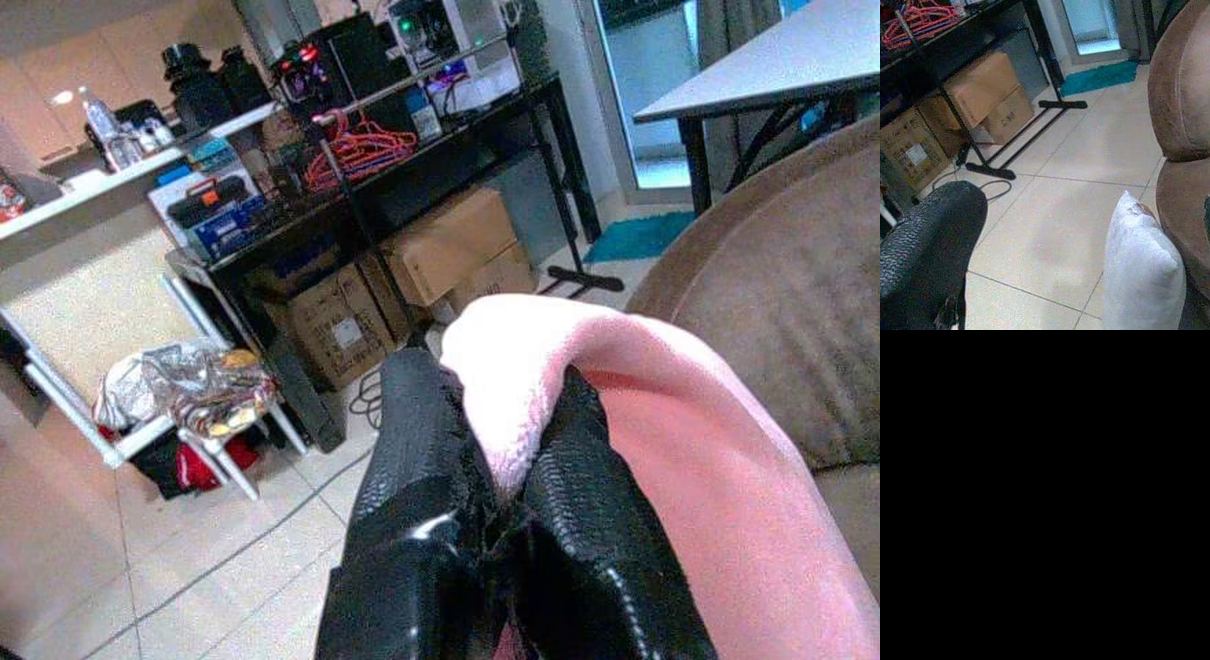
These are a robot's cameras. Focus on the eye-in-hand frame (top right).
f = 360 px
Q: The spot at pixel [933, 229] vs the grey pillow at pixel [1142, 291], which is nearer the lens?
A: the spot at pixel [933, 229]
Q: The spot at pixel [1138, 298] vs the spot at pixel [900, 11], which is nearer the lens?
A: the spot at pixel [1138, 298]
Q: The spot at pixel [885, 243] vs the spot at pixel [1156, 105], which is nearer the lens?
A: the spot at pixel [885, 243]
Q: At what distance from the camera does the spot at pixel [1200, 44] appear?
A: 75.1 cm
